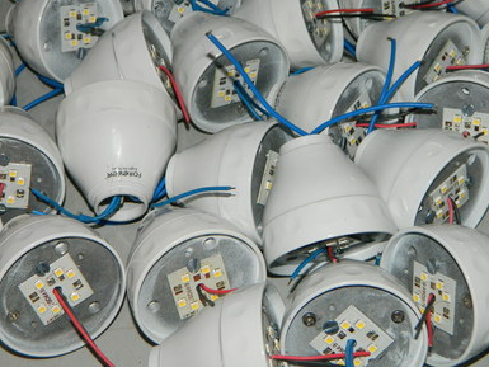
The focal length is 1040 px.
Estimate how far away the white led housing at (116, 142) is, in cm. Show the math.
Edge pixels: (116, 79), (116, 222)
True span ≈ 7.2 cm
Span in pixels = 222 - 79 = 143 px
Distance = focal length * true span / span in pixels = 1040 * 7.2 / 143 = 52.4 cm
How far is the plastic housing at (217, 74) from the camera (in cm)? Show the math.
Edge pixels: (213, 14), (213, 133)
True span ≈ 6.6 cm
Span in pixels = 133 - 14 = 119 px
Distance = focal length * true span / span in pixels = 1040 * 6.6 / 119 = 57.7 cm
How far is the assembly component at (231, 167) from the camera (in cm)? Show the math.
Edge pixels: (274, 121), (242, 232)
True span ≈ 5.7 cm
Span in pixels = sqrt((274 - 242)^2 + (232 - 121)^2) = 116 px
Distance = focal length * true span / span in pixels = 1040 * 5.7 / 116 = 51.1 cm
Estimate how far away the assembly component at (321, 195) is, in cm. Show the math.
Edge pixels: (263, 252), (387, 206)
True span ≈ 6.2 cm
Span in pixels = sqrt((387 - 263)^2 + (252 - 206)^2) = 132 px
Distance = focal length * true span / span in pixels = 1040 * 6.2 / 132 = 48.8 cm
